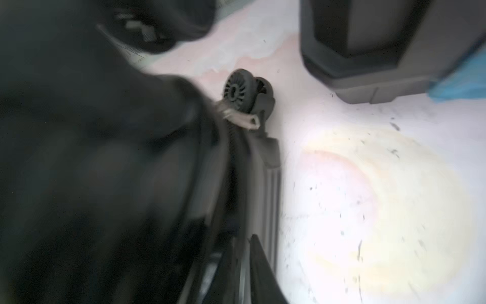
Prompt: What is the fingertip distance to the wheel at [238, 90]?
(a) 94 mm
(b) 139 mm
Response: (b)

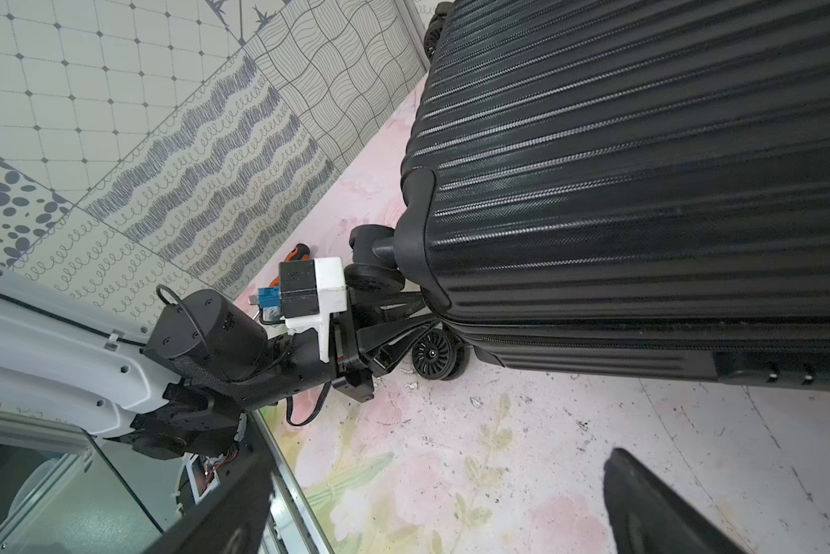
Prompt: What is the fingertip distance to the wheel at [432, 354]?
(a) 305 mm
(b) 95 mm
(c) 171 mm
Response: (a)

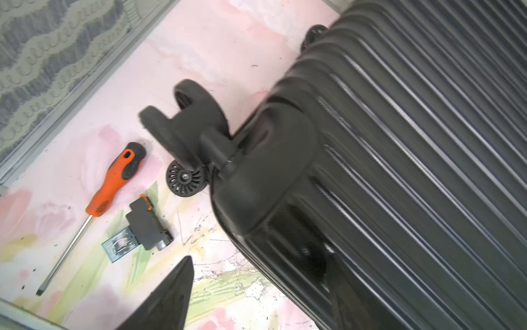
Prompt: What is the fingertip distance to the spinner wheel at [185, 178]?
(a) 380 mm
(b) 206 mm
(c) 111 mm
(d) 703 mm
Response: (b)

